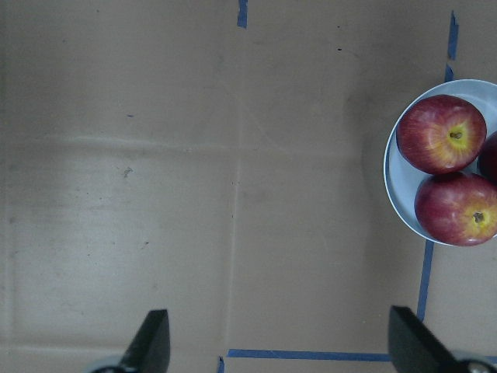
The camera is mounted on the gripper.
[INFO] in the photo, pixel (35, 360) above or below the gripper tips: Below
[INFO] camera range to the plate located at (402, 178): 0.41 m
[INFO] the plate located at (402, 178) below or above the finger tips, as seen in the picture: Above
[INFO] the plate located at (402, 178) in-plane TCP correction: Right: 0.16 m; up: 0.04 m
